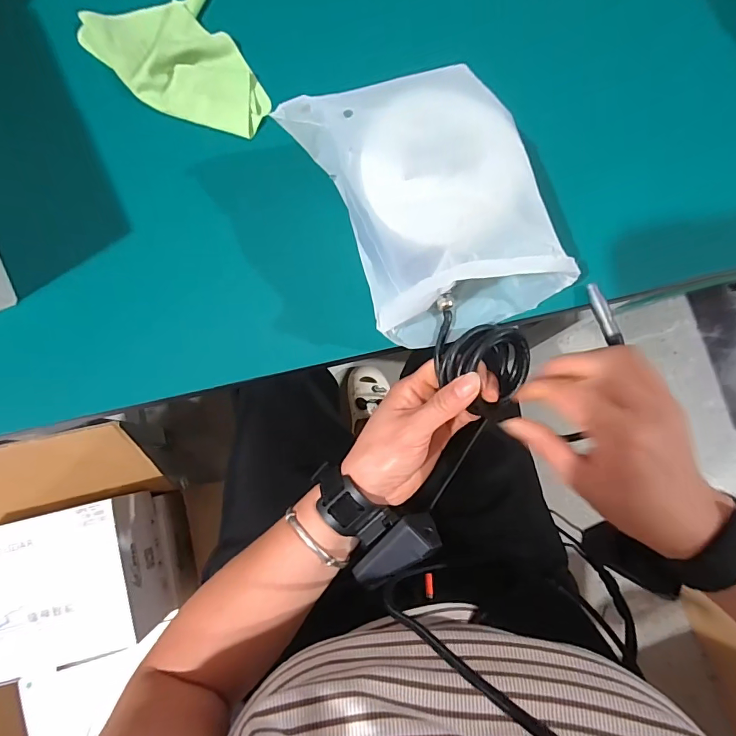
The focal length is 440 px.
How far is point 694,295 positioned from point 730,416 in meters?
0.33

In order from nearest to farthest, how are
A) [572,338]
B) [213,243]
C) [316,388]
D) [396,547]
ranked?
[396,547], [213,243], [316,388], [572,338]

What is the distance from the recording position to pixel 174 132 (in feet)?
1.14

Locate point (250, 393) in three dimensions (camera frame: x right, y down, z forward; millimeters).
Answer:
(-153, 35, 564)

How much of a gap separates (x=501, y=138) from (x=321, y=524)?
0.28m

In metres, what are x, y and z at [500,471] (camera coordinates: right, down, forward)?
(0.161, 0.128, 0.525)

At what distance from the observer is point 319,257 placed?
1.123 feet

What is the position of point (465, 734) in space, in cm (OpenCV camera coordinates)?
(4.9, 18.4, 20.7)

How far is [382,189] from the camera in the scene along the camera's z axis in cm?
26.8

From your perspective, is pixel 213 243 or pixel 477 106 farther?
pixel 213 243

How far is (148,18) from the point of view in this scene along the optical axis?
1.179 ft

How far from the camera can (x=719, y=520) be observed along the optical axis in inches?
10.18

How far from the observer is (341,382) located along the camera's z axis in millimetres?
1039

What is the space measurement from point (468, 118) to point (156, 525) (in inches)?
28.92

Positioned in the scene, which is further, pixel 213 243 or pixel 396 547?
pixel 213 243

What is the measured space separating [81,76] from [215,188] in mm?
136

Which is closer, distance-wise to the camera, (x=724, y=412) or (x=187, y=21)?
(x=187, y=21)

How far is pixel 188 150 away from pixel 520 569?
520 mm

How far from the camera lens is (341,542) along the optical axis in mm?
329

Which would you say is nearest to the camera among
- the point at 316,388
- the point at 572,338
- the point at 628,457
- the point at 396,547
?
the point at 628,457

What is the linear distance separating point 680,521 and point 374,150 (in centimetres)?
28.6

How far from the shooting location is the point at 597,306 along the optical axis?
33.4 cm

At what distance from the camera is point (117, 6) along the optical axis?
36.0 centimetres
